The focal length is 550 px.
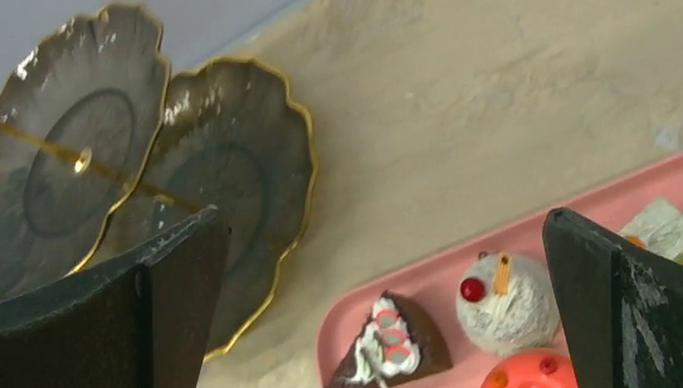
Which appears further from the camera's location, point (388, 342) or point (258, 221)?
point (258, 221)

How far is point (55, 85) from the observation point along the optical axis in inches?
15.07

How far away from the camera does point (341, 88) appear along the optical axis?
0.422m

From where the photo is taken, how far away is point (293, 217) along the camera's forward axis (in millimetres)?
373

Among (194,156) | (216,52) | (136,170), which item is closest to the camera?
(136,170)

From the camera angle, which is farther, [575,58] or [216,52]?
[216,52]

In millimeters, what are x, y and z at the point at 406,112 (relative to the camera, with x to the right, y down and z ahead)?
(47, -57, 382)

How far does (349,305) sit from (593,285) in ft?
0.838

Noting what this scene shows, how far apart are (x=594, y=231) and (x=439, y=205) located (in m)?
0.230

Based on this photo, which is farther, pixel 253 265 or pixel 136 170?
pixel 253 265

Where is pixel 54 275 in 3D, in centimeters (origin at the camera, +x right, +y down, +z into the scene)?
(-16.2, 4.6, 32.7)

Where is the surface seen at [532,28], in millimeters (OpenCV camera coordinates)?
(128, -110, 349)

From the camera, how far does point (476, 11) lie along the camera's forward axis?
37.8 centimetres

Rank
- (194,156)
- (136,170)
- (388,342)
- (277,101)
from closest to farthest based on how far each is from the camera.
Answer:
(388,342) → (136,170) → (277,101) → (194,156)

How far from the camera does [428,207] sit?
35.0 cm

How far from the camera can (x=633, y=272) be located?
9.4cm

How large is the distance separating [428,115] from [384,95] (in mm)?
42

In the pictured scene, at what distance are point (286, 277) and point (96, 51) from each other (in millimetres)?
196

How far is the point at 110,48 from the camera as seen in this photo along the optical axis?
358 mm

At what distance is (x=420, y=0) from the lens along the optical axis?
40.8 centimetres

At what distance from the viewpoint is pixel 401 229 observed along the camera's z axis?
0.356m

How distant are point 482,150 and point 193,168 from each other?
252 mm

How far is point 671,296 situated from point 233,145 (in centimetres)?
40.3
